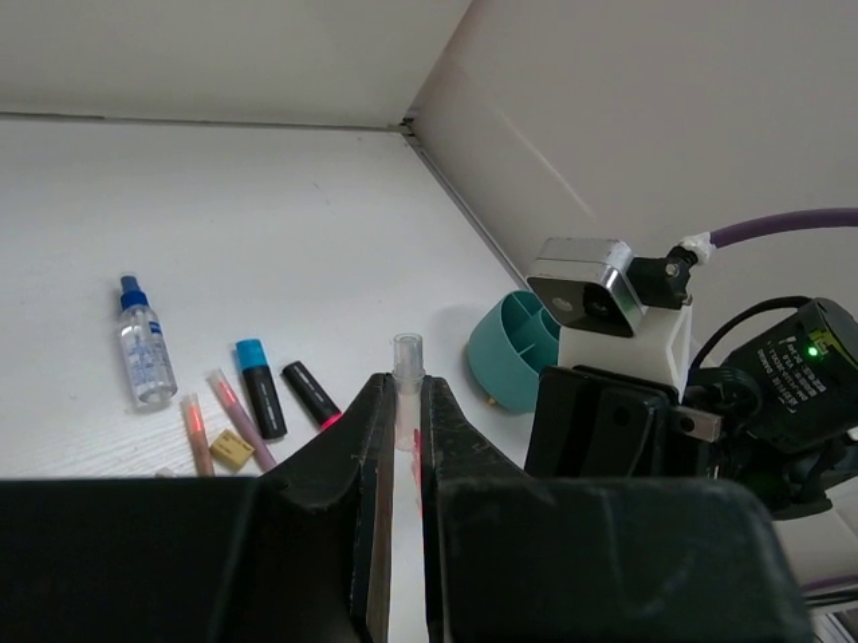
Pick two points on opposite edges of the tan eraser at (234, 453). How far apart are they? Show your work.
Actual span ~ 3.2 cm
Opposite edges: (217, 439), (245, 462)
Apparent span = sqrt((245 - 217)**2 + (462 - 439)**2) = 36 px
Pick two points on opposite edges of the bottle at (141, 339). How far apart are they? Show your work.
Actual span ~ 3.3 cm
Opposite edges: (122, 345), (161, 334)
Apparent span = sqrt((161 - 122)**2 + (345 - 334)**2) = 41 px
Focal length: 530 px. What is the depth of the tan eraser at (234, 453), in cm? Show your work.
Depth = focal length * actual span / apparent span = 530 * 3.2 / 36 = 47.1 cm
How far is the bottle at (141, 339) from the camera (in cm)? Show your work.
Depth = focal length * actual span / apparent span = 530 * 3.3 / 41 = 42.7 cm
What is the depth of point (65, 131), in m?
0.571
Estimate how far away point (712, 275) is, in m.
0.744
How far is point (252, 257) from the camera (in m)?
0.609
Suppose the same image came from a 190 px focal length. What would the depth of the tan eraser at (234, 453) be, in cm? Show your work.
Depth = focal length * actual span / apparent span = 190 * 3.2 / 36 = 16.9 cm
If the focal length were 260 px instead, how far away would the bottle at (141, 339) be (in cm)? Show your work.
Depth = focal length * actual span / apparent span = 260 * 3.3 / 41 = 20.9 cm
